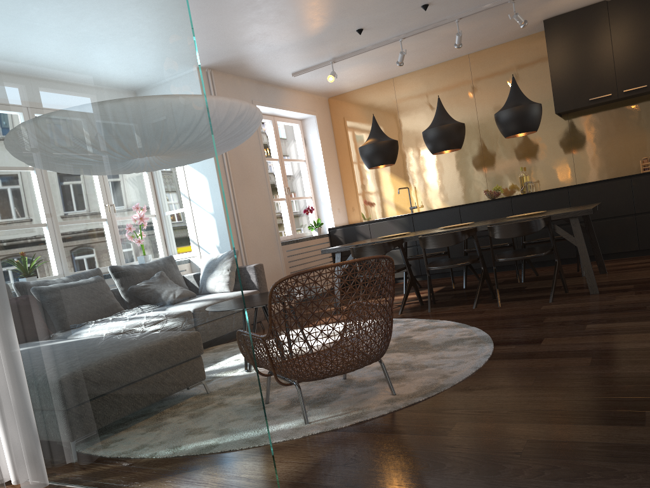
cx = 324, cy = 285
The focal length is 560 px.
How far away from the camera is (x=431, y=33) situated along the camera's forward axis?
6.18 metres

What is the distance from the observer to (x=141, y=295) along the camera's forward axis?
1938mm

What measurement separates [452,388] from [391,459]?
2.62 ft

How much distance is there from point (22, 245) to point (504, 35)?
6318 mm

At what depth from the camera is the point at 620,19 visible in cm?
602

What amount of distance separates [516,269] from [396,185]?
9.16ft

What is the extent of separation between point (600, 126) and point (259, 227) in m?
4.23

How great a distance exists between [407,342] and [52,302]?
2.39 m

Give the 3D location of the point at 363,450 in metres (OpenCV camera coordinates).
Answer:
(0.15, 0.64, 2.18)

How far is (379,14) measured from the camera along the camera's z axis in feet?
17.6

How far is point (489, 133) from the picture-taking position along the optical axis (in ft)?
24.1

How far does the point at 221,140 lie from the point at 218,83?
3.33 m

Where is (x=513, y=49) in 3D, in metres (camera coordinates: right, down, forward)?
(2.36, -2.96, 7.01)

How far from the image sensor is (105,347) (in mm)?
2082

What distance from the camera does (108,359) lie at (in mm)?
2084

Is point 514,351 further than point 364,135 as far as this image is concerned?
No

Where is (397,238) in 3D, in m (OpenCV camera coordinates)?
(0.68, -0.44, 5.24)

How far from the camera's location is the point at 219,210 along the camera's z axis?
1.71 metres

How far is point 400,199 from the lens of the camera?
809 centimetres

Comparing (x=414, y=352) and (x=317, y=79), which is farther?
(x=317, y=79)

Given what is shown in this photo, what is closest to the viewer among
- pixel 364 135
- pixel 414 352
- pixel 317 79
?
pixel 414 352

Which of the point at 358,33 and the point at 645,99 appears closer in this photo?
the point at 358,33

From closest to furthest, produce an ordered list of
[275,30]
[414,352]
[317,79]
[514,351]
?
1. [514,351]
2. [414,352]
3. [275,30]
4. [317,79]
